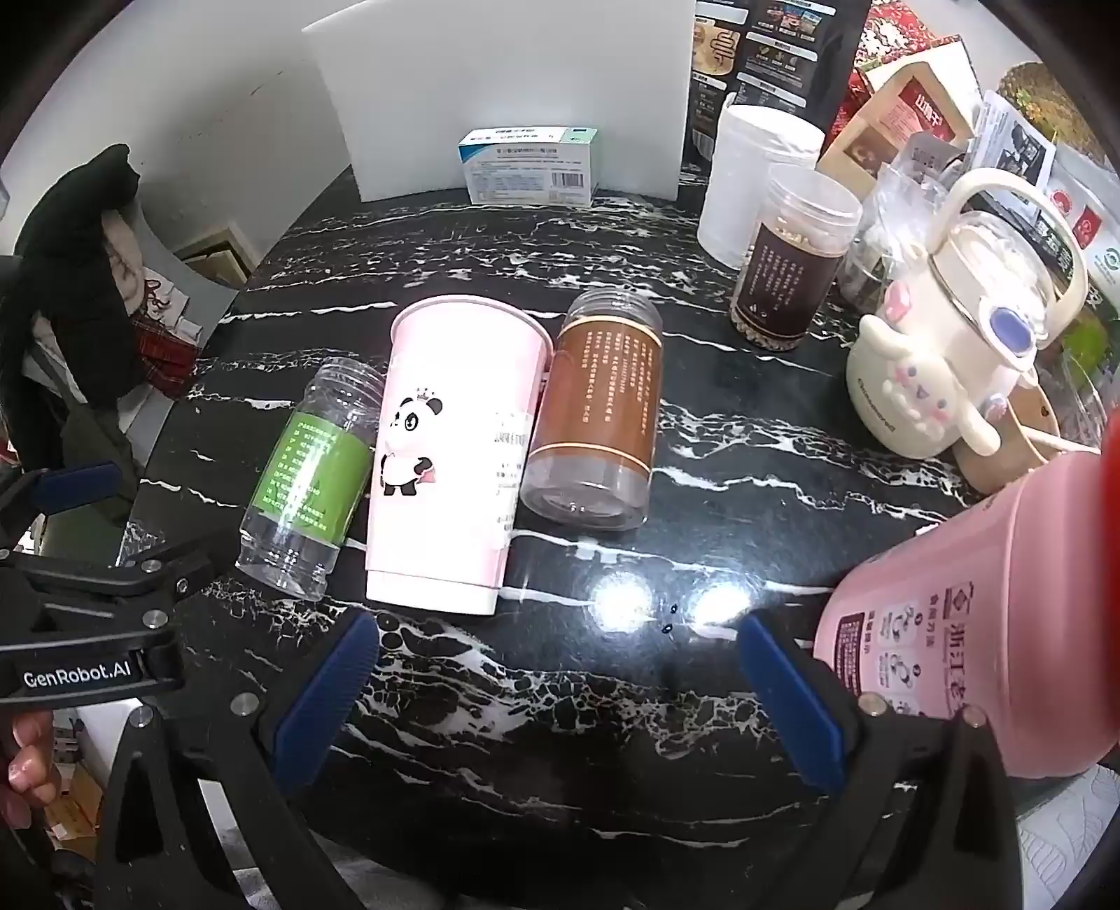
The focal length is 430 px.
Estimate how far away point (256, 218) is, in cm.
61.9
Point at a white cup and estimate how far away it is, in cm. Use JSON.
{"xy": [750, 183], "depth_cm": 22.6}
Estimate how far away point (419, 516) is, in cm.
16.5
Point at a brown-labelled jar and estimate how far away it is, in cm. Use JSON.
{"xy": [596, 414], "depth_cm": 18.5}
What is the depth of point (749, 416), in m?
0.25
